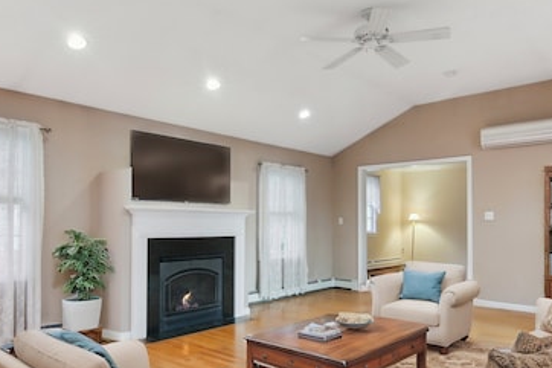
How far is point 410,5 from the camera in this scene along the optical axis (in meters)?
3.99

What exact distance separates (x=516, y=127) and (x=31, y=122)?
5.93m

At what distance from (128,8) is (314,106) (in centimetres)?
312

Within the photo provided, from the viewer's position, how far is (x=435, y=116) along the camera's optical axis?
7.09 metres

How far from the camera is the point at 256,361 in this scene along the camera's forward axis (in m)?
3.08

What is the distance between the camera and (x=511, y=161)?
20.6 ft

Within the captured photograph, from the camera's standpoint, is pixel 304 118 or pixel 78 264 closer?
pixel 78 264

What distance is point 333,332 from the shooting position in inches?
122

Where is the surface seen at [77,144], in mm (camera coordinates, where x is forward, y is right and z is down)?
(4896, -2201, -418)

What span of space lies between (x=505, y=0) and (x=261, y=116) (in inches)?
127

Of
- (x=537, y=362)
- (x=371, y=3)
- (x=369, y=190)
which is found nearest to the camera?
(x=537, y=362)

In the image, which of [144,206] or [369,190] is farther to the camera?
[369,190]

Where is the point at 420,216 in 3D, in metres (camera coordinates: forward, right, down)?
(9.53, 3.12, 0.73)

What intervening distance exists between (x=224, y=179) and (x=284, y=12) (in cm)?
251

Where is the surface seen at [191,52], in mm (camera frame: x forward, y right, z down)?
(4615, -860, -1303)

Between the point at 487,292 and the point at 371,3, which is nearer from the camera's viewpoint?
the point at 371,3

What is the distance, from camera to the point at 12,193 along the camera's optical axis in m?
4.29

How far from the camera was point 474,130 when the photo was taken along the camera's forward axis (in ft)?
21.8

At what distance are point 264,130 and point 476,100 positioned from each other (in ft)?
10.3

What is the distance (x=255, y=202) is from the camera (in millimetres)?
6851

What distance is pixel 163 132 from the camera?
5.69 meters

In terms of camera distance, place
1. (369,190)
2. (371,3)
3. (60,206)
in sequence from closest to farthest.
(371,3) < (60,206) < (369,190)

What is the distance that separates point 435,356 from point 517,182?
338 cm
